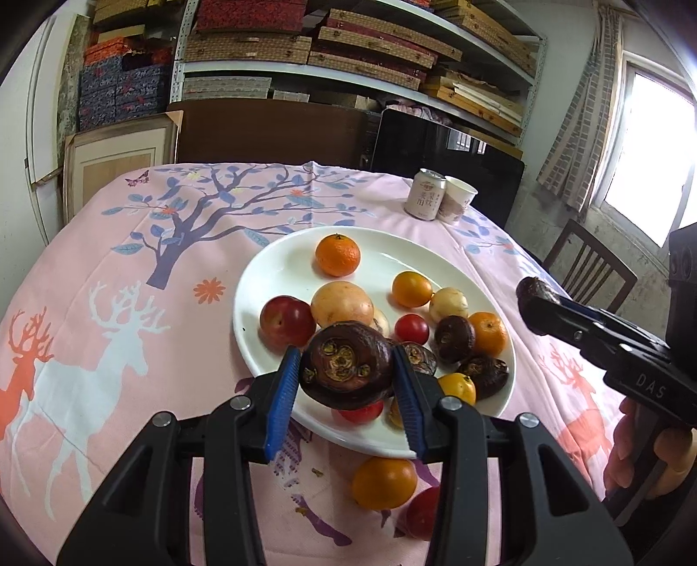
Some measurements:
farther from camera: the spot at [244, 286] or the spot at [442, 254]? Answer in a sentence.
Between the spot at [442, 254] and the spot at [244, 286], the one that lies farther from the camera is the spot at [442, 254].
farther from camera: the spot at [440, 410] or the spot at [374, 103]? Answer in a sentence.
Between the spot at [374, 103] and the spot at [440, 410], the one that lies farther from the camera is the spot at [374, 103].
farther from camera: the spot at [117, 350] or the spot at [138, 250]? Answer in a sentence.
Between the spot at [138, 250] and the spot at [117, 350], the one that lies farther from the camera is the spot at [138, 250].
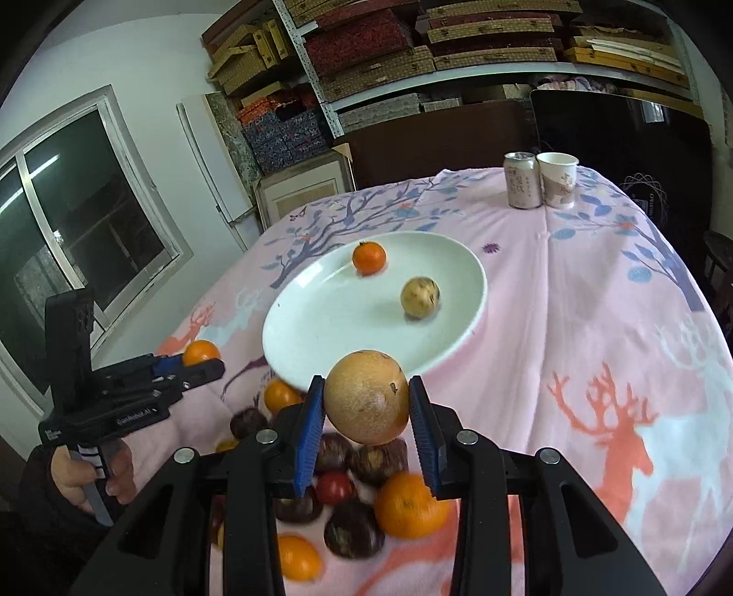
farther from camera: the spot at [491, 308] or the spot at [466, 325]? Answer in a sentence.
Between the spot at [466, 325] and the spot at [491, 308], the one that lies farther from the camera is the spot at [491, 308].
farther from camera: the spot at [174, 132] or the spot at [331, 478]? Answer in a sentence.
Between the spot at [331, 478] and the spot at [174, 132], the one that lies farther from the camera is the spot at [174, 132].
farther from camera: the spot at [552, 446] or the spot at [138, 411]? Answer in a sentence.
Between the spot at [138, 411] and the spot at [552, 446], the one that lies farther from the camera is the spot at [552, 446].
